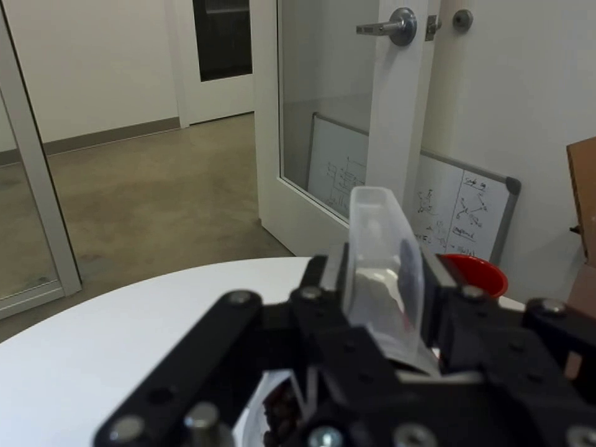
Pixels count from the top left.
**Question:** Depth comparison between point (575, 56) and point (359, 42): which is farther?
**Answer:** Point (359, 42) is further.

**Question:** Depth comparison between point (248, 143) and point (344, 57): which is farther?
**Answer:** Point (248, 143) is further.

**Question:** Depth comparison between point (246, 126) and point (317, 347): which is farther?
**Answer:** Point (246, 126) is further.

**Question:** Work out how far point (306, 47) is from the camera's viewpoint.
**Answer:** Depth: 1.41 m.

